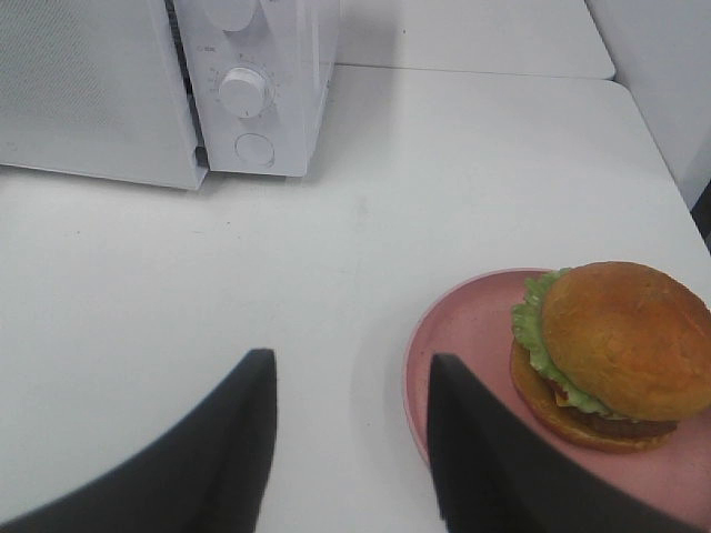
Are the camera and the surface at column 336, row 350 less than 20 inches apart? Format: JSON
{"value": true}
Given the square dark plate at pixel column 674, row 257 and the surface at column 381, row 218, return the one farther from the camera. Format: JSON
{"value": null}
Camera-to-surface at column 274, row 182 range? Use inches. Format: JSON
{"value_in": 21.1}
